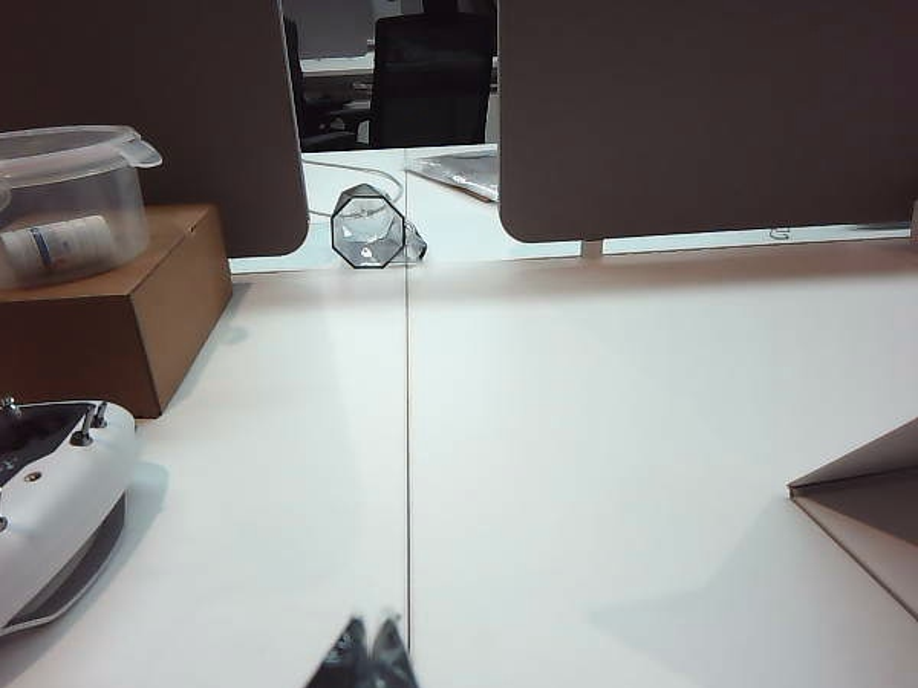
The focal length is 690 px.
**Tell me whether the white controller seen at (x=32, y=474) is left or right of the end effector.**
left

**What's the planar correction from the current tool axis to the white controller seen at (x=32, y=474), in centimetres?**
left 18.3 and down 12.2

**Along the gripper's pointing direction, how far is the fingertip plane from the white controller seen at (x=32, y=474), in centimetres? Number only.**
19.5

